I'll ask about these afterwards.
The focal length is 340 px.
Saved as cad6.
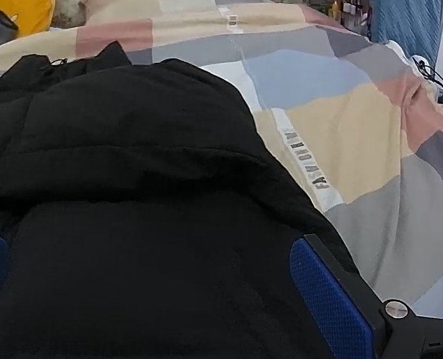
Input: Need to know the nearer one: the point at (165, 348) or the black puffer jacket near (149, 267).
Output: point at (165, 348)
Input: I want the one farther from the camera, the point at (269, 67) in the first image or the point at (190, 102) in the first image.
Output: point at (269, 67) in the first image
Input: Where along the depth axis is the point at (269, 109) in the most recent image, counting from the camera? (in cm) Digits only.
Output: 54.9
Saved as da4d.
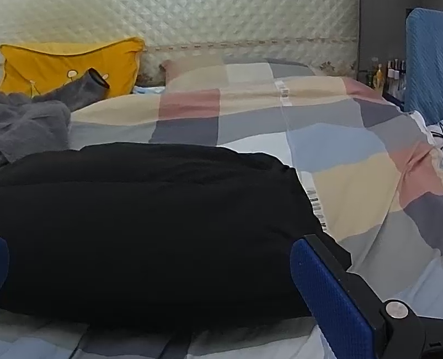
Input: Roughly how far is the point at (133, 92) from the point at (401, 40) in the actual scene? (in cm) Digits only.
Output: 130.1
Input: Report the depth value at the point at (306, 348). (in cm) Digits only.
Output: 39.3
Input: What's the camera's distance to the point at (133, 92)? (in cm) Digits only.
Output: 124.0
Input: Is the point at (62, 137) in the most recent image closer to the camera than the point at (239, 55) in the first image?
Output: no
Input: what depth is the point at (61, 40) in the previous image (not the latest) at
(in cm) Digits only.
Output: 67.8
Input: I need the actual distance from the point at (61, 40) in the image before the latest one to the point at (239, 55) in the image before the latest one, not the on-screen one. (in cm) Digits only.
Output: 41.6
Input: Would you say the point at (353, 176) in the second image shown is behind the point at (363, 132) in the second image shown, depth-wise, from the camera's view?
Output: no
